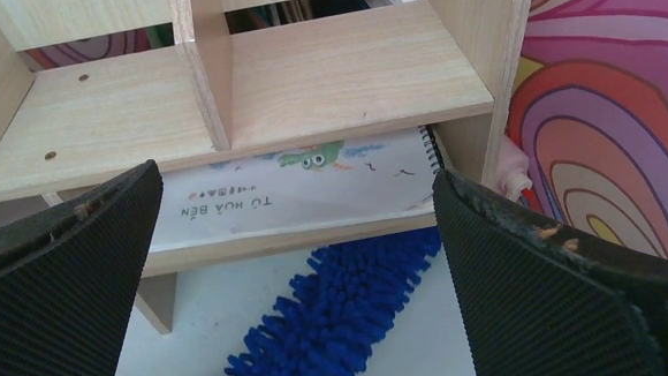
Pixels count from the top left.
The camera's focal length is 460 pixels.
From fingertips to the spiral notebook located at x=376, y=178, what's the distance? Round it.
Answer: About 27 centimeters.
